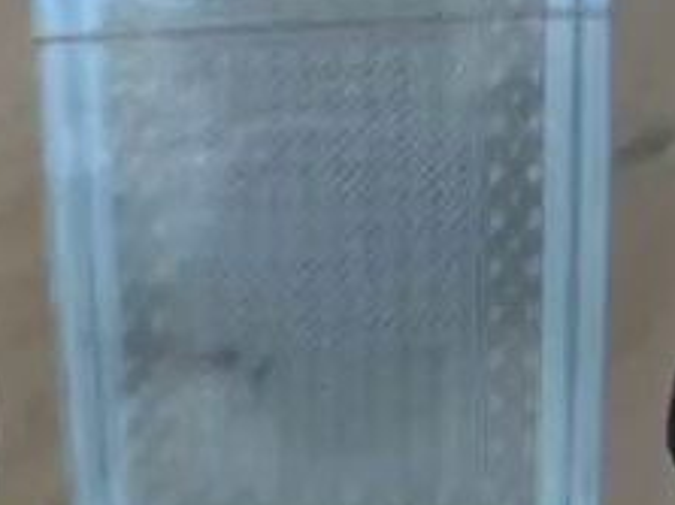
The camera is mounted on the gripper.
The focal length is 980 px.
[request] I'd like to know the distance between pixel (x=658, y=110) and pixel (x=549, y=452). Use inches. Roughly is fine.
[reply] About 2 inches.
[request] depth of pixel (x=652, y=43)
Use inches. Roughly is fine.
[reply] About 5 inches.
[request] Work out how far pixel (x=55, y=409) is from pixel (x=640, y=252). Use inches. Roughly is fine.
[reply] About 3 inches.
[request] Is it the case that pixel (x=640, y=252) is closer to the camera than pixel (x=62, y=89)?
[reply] Nope.
